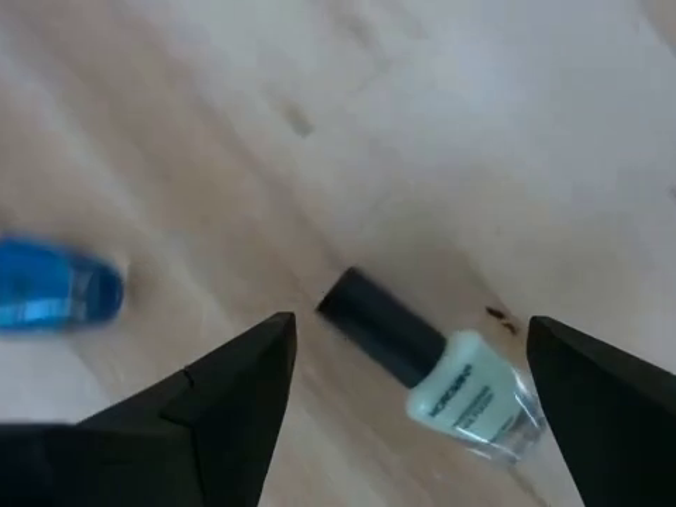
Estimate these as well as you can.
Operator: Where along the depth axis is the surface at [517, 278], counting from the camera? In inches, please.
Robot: roughly 4.7 inches
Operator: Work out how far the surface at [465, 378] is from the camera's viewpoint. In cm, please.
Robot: roughly 11.7 centimetres
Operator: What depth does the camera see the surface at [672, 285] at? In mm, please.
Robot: roughly 114 millimetres
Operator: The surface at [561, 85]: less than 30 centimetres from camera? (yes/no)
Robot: yes
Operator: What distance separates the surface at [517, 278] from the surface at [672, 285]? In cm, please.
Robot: roughly 4.1 centimetres
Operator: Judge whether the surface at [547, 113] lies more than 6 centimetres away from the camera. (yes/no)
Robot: yes
